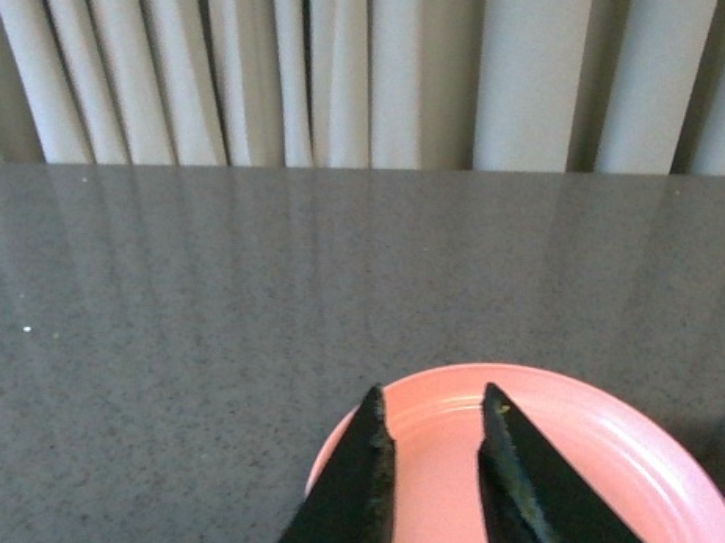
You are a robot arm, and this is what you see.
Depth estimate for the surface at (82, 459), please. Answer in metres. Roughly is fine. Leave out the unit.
0.34
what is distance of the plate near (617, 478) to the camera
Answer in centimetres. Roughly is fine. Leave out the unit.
33
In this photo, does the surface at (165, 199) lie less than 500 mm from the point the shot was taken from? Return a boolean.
false
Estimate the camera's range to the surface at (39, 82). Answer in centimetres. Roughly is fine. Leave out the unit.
60
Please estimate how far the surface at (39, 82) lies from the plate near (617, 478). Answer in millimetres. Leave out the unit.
601
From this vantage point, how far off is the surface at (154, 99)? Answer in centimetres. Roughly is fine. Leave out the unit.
62
